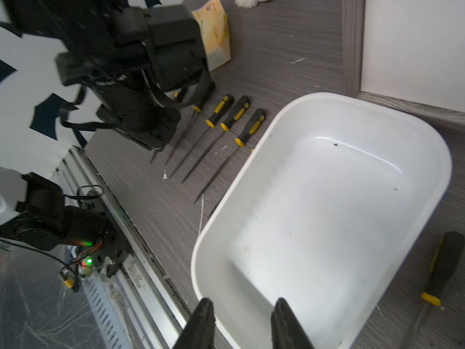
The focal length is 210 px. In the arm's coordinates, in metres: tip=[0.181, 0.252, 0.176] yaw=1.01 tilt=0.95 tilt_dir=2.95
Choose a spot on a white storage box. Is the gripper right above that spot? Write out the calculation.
White storage box: at (315, 209)
Going straight down, the gripper lands at: (248, 308)
Offset right in the image ≈ 0.011 m
Offset up in the image ≈ 0.085 m
Image right, in the arm's axes = (cos(yaw), sin(yaw)) = (cos(1.01), sin(1.01)) = (0.532, 0.847)
Image up, in the arm's axes = (-sin(yaw), cos(yaw)) = (-0.847, 0.532)
Move = offset right * image right + offset up * image up = 0.011 * (0.532, 0.847) + 0.085 * (-0.847, 0.532) = (-0.066, 0.055) m
New position = tip + move = (0.181, 0.252) + (-0.066, 0.055) = (0.115, 0.307) m
Distance to move = sqrt((-0.066)^2 + 0.055^2) = 0.086 m
Lined up (within 0.02 m)? 0.086 >= 0.02, so no
